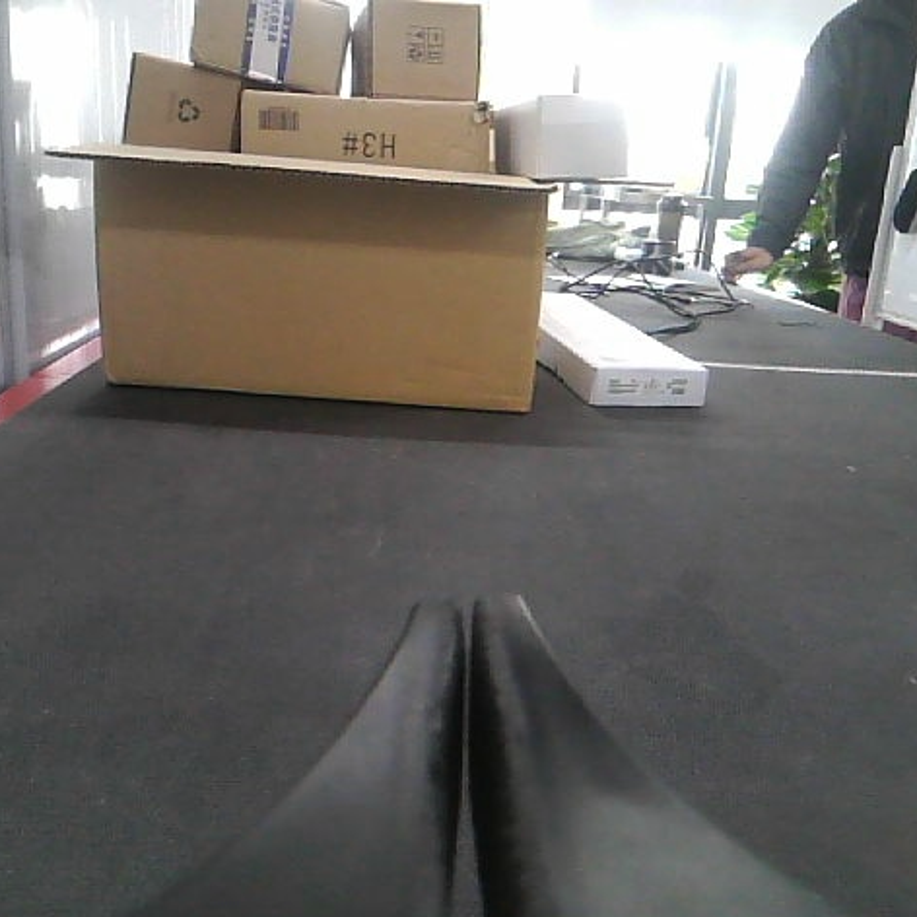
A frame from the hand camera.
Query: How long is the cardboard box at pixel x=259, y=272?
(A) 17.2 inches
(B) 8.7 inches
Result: A
